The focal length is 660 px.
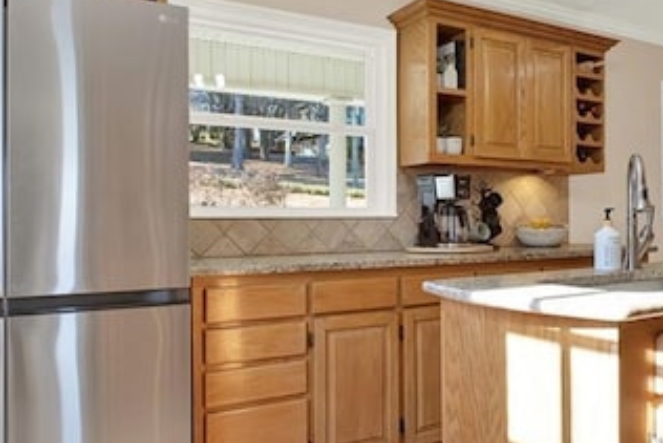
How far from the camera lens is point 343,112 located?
12.3 feet

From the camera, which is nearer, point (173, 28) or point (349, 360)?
point (173, 28)

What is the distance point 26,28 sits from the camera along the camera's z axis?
224 cm

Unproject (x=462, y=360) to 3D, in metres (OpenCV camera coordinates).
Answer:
(0.38, 0.40, 1.87)

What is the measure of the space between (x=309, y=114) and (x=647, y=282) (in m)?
2.08

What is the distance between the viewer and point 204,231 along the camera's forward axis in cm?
328

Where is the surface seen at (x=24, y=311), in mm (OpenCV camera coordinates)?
(-958, 285, 2230)

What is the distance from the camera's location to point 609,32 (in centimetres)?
472

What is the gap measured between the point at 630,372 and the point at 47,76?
6.42 ft

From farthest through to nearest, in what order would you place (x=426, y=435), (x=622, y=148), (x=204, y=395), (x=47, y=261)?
(x=622, y=148)
(x=426, y=435)
(x=204, y=395)
(x=47, y=261)

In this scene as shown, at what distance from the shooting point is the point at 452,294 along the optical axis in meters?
1.80

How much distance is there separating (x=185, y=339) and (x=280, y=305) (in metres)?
0.49

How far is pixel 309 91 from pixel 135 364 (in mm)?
1839

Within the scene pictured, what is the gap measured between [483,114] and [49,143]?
7.50 ft

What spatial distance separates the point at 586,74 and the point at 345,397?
2582 millimetres

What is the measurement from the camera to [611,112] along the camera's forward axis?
4728 millimetres

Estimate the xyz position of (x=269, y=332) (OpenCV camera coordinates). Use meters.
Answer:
(-0.25, 0.46, 2.81)

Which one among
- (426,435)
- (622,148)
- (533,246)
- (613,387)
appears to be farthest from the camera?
(622,148)

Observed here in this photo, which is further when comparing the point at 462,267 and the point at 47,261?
the point at 462,267

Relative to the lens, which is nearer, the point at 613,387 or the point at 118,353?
the point at 613,387

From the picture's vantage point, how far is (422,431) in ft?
10.4

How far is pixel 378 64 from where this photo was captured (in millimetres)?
3803

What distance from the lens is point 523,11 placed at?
430 cm
